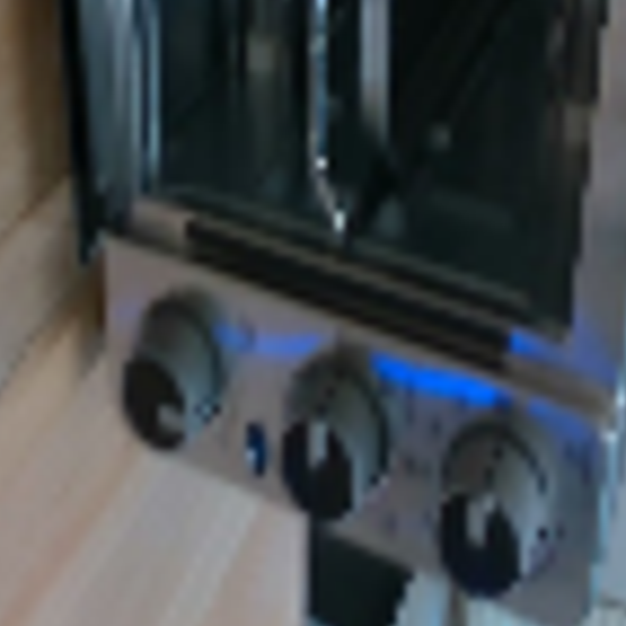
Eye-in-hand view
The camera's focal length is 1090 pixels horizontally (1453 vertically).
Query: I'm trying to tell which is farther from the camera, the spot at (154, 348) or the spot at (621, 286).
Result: the spot at (154, 348)
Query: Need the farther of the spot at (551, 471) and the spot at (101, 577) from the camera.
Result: the spot at (101, 577)
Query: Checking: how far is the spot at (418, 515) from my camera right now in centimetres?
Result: 40 centimeters
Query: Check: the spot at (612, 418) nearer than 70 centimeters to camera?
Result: yes
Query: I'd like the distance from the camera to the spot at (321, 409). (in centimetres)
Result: 38 centimeters
